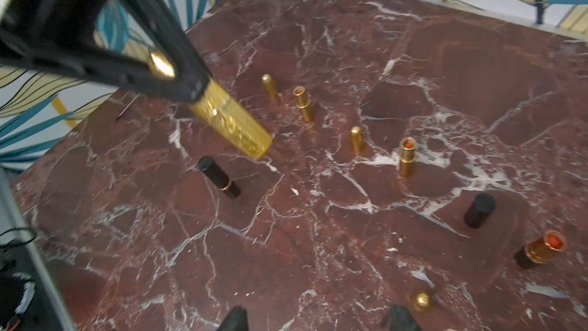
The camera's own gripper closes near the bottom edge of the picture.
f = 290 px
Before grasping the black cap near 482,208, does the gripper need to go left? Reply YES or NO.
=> NO.
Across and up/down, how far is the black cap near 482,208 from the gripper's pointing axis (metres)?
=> 0.166 to the right; 0.083 down
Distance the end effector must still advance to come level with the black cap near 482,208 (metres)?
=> 0.175
